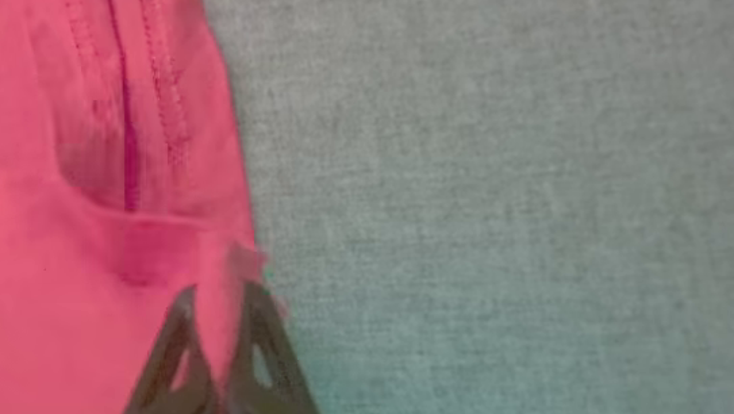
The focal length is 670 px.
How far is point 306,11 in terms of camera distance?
16.5 cm

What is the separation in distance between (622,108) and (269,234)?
81 mm

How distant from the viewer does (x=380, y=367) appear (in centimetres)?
14.3

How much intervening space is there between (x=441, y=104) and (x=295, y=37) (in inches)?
1.48

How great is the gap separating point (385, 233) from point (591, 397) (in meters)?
0.052

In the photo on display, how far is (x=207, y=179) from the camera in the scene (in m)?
0.148

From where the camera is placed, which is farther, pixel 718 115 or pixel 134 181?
pixel 718 115

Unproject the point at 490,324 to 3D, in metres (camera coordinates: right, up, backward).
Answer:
(0.025, -0.025, -0.147)

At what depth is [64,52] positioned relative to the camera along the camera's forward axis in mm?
150

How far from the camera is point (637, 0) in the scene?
0.170 m

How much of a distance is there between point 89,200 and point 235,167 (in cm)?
3.5

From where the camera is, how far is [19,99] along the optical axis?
0.489 feet

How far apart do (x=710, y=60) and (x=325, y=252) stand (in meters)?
0.094

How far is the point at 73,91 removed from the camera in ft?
0.477

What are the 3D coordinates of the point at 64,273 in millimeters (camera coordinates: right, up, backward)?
(-61, -13, -125)

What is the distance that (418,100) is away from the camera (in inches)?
6.28

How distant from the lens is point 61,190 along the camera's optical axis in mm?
136

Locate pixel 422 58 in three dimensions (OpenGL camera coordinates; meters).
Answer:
(0.012, 0.034, -0.163)

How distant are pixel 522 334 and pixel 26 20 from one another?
0.449 ft
